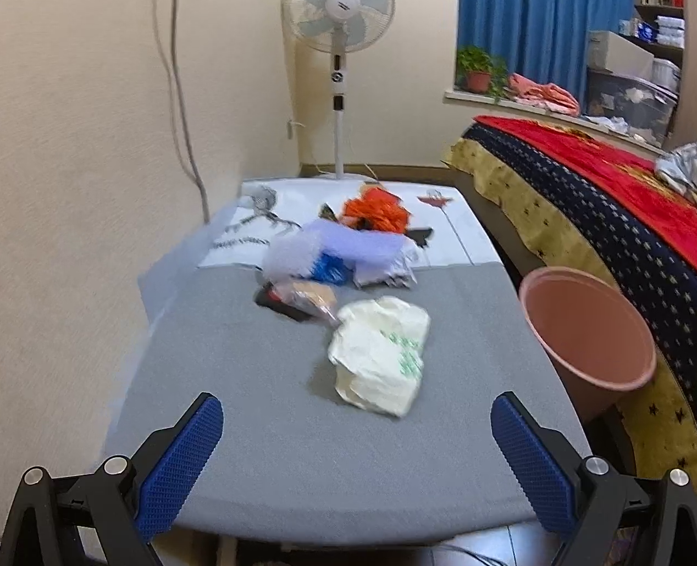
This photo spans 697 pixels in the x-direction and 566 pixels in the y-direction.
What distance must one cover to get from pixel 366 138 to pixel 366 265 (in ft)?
4.55

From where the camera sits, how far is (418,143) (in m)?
1.65

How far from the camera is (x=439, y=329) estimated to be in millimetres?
384

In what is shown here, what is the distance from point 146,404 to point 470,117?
6.020 feet

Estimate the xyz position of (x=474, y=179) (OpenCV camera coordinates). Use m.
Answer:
(0.420, -0.352, 1.045)

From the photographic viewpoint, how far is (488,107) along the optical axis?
59.93 inches

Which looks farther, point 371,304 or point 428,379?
point 371,304

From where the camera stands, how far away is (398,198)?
2.166 feet

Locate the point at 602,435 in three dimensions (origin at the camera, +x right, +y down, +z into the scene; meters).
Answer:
(0.489, 0.289, 0.467)

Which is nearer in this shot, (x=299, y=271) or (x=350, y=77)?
(x=299, y=271)

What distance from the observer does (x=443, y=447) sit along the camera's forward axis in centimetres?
26.0

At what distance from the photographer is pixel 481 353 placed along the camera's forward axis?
35.0 cm

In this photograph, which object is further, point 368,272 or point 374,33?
point 374,33

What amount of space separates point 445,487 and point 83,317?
13.54 inches

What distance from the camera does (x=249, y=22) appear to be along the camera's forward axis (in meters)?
0.64

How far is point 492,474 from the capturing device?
0.23 meters

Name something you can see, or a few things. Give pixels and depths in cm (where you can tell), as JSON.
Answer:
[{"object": "pink bin", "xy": [586, 337], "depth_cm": 50.2}, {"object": "clear snack wrapper", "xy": [302, 296]}, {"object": "orange bag", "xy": [377, 207], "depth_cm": 56.6}, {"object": "standing fan", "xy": [338, 12], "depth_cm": 97.4}, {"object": "low grey-covered table", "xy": [259, 424], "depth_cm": 28.1}]
